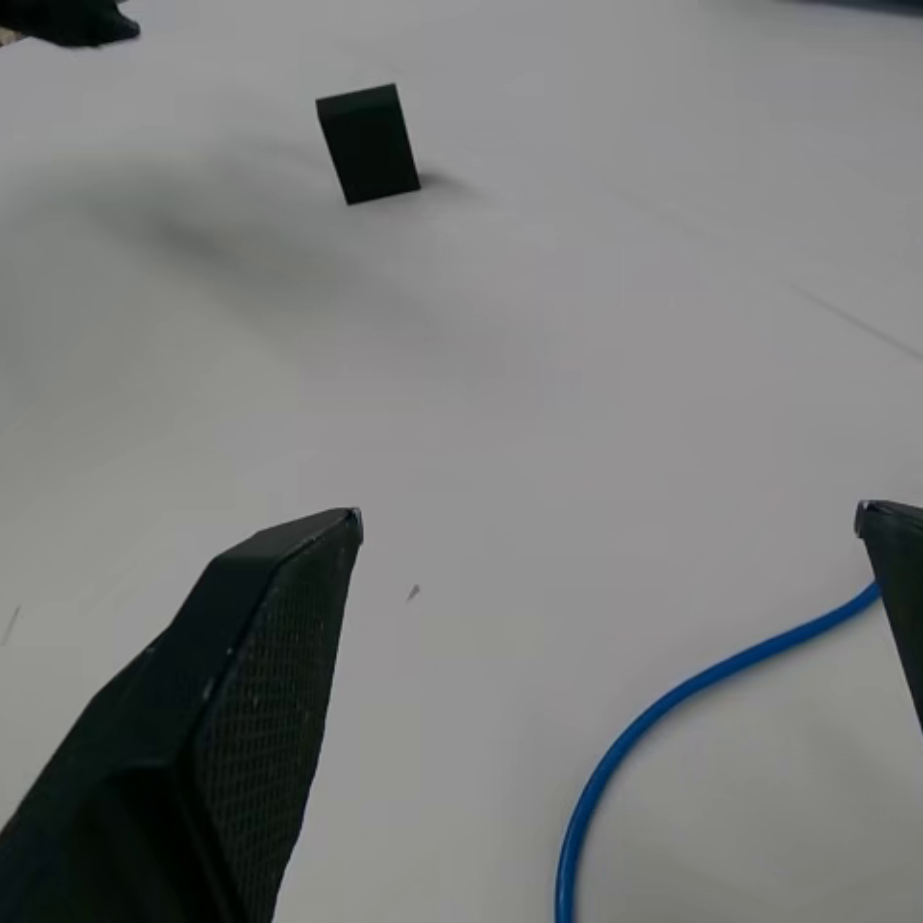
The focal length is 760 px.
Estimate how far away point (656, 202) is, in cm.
38.6
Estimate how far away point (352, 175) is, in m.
0.411
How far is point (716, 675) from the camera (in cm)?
20.3
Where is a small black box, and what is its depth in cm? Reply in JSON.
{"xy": [362, 124], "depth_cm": 39.4}
